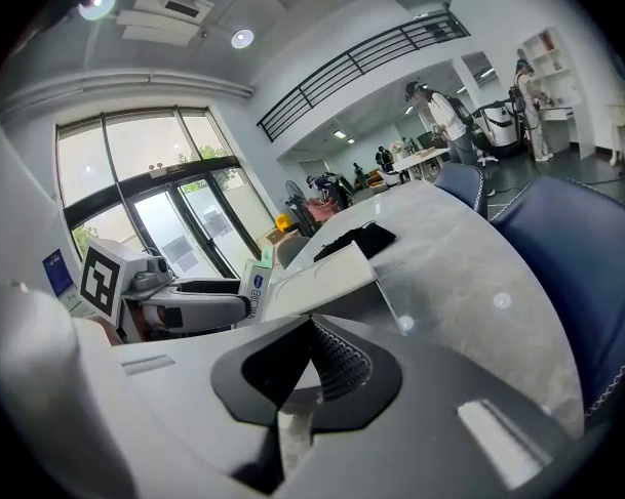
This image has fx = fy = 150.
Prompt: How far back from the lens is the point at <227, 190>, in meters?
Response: It's roughly 2.9 m from the lens.

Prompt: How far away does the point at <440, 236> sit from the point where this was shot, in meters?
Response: Roughly 0.3 m from the viewpoint.

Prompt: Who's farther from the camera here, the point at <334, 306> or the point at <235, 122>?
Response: It's the point at <235, 122>.

